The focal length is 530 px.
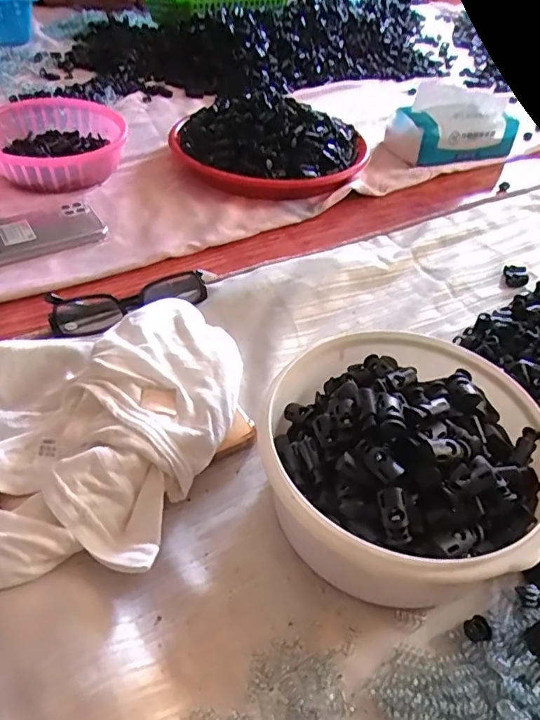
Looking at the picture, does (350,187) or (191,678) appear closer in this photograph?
(191,678)

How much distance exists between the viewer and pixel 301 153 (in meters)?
0.611

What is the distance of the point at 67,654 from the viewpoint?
260mm

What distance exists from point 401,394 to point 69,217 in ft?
1.465

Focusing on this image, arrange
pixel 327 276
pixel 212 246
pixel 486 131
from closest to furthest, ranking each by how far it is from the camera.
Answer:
pixel 327 276
pixel 212 246
pixel 486 131

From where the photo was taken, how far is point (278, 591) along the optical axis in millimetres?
295

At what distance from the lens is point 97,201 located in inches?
24.62

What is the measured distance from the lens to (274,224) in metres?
0.587

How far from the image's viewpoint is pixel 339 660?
26.9cm

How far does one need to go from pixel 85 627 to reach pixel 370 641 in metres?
0.149

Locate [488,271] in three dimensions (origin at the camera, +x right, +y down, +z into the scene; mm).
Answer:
(220, -89, 530)

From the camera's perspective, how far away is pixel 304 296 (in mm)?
465

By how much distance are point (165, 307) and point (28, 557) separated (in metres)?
0.188

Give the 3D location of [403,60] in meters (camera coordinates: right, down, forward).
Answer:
(0.264, -0.593, 1.041)

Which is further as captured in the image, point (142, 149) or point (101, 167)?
point (142, 149)

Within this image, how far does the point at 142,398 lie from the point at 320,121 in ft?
1.556

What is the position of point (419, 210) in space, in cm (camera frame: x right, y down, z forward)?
(17.9, -17.8, 63.0)

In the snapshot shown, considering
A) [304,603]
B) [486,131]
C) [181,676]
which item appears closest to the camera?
[181,676]

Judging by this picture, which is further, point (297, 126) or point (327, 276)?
point (297, 126)

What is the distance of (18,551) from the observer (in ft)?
0.925

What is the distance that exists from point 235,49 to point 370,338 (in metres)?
0.773

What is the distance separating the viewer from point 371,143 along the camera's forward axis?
796 mm

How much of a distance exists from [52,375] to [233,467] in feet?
0.492
